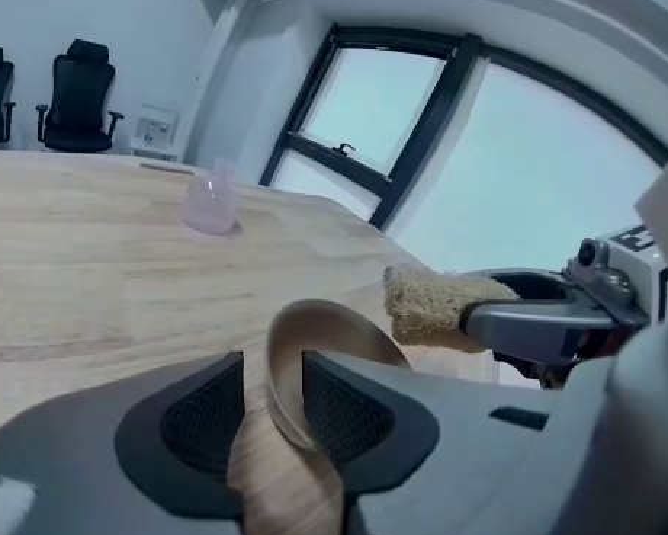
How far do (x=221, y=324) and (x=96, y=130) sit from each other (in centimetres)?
216.4

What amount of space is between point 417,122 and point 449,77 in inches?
10.72

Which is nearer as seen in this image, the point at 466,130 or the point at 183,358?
the point at 183,358

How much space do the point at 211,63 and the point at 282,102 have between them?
739 mm

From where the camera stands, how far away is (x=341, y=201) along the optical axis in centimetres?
127.4

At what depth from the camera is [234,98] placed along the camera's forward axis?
124.5cm

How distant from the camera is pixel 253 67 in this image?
1110 mm

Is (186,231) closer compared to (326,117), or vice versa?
(186,231)

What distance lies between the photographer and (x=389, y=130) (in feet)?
3.532

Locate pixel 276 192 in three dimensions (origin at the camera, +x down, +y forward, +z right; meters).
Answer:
(-0.211, 0.575, -0.156)

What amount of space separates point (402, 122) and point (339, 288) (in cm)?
112.6

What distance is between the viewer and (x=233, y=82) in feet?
4.089

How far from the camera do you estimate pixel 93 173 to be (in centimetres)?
18.8

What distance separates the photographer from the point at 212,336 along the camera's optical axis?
0.483 ft

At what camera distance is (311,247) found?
0.382 metres

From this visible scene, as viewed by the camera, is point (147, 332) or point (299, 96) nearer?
point (147, 332)

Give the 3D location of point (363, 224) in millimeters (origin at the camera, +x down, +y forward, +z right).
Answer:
(-155, 805, 111)

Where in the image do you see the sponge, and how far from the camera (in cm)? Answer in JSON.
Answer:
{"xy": [429, 303], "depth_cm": 13.9}
